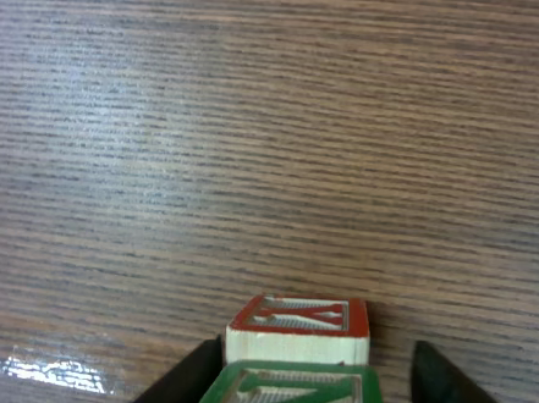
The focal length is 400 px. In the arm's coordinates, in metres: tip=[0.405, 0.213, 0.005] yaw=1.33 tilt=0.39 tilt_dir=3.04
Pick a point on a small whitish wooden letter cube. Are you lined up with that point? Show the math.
Small whitish wooden letter cube: pixel (286, 329)
Going straight down, the gripper lands at: (315, 359)
Offset right in the picture: about -0.005 m
Offset up in the picture: about 0.011 m
Picture right, in the arm's axes = (cos(yaw), sin(yaw)) = (cos(1.33), sin(1.33)) = (0.238, 0.971)
Picture up, in the arm's axes = (-sin(yaw), cos(yaw)) = (-0.971, 0.238)
Move = offset right * picture right + offset up * picture up = -0.005 * (0.238, 0.971) + 0.011 * (-0.971, 0.238) = (-0.012, -0.002) m
New position = tip + move = (0.405, 0.213) + (-0.012, -0.002) = (0.393, 0.211) m
Distance to move = sqrt((-0.012)^2 + (-0.002)^2) = 0.012 m
Lined up (within 0.02 m)? 0.012 < 0.02, so yes
